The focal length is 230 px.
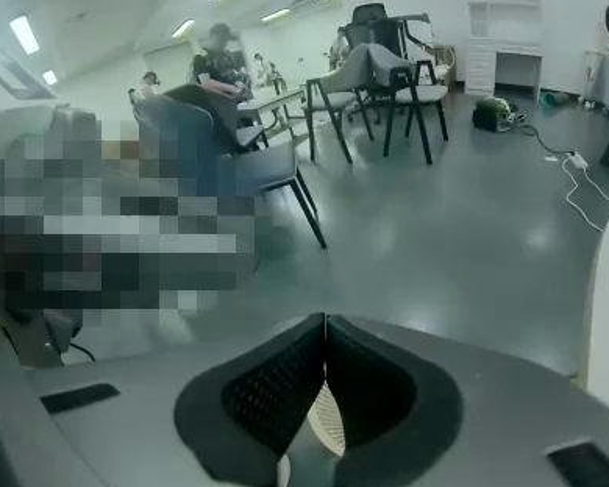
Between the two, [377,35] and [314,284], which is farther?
[377,35]

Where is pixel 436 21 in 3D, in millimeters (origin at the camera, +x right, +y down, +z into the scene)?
(1998, -3315, 2288)

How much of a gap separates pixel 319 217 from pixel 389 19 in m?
2.088

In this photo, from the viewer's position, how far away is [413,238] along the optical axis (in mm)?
1060

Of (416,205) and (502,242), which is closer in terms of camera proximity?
(502,242)

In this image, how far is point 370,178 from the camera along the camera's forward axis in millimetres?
1502

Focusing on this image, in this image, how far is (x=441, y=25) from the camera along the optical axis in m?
2.304

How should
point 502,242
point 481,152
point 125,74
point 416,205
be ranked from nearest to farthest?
point 502,242 < point 416,205 < point 481,152 < point 125,74

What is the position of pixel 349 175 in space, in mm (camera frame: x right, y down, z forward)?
(313, -474, 1596)

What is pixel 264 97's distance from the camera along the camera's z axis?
2.167 metres

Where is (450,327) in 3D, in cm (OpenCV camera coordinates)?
(49.7, 30.8, 73.9)

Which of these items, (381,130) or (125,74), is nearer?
(381,130)

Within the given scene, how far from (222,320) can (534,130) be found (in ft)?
9.265

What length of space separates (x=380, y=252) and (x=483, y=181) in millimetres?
851

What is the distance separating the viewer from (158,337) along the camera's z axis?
101.8 cm

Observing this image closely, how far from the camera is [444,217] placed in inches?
42.75

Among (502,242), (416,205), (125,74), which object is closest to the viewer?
(502,242)

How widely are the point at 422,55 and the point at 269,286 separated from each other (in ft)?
9.836

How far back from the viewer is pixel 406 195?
1.287 m

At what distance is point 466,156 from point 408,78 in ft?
2.421

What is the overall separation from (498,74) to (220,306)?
4529 millimetres

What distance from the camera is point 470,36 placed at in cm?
214.9

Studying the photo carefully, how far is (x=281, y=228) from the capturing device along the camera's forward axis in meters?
1.360
